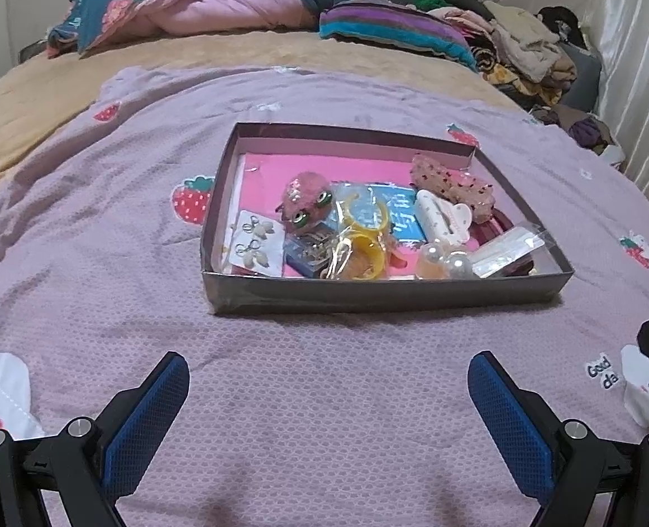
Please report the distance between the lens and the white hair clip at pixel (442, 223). 27.6 cm, roughly.
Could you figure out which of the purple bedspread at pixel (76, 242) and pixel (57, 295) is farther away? Farther: the purple bedspread at pixel (76, 242)
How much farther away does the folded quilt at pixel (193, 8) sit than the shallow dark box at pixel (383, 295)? About 67.0 cm.
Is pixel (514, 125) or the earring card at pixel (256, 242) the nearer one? It looks like the earring card at pixel (256, 242) is nearer.
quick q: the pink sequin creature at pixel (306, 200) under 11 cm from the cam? no
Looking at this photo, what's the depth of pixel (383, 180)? Depth: 36.6 cm.
